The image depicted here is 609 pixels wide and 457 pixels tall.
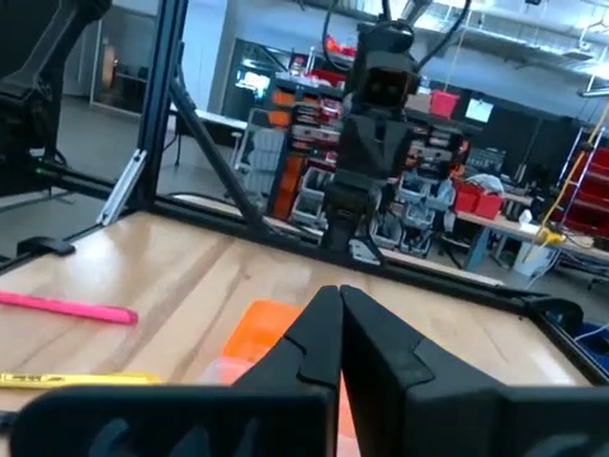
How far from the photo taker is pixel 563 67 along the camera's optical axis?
4.300m

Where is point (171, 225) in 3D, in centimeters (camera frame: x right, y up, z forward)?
(-22.5, 0.5, 69.0)

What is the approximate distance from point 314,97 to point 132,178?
2.068 metres

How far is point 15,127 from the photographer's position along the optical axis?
70.4 centimetres

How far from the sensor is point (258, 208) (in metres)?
0.737

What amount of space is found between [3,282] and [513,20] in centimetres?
510.8

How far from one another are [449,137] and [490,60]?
285.3cm

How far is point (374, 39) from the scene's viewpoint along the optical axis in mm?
439

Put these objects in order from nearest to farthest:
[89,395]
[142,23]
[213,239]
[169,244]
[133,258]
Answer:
1. [89,395]
2. [133,258]
3. [169,244]
4. [213,239]
5. [142,23]

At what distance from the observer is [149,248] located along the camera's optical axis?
22.92 inches

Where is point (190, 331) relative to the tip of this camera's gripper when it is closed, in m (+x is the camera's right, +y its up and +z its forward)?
(-0.127, -0.088, 0.312)

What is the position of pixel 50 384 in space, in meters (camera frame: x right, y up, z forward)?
(-0.192, -0.117, 0.302)

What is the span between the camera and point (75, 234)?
0.564 meters

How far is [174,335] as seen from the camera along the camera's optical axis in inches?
16.03

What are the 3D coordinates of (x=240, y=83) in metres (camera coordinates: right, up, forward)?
(-0.737, 1.664, 4.680)

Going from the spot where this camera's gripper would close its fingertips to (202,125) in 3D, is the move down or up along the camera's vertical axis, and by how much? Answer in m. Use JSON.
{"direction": "up", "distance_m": 0.196}

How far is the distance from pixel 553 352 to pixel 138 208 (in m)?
0.703

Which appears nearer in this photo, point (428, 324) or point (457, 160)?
point (428, 324)

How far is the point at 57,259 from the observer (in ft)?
1.591

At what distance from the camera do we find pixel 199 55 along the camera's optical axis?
4711 millimetres

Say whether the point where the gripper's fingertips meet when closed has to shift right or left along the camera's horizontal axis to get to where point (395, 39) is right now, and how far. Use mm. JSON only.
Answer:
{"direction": "right", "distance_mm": 86}

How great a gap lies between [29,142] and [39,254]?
13.69 inches

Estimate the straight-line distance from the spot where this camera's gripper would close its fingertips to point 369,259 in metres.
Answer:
0.634

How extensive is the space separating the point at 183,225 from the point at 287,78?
7.043 ft

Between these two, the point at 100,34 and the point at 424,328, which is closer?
the point at 424,328

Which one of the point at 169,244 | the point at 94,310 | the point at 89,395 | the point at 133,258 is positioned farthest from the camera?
the point at 169,244

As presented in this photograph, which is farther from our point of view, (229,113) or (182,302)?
(229,113)
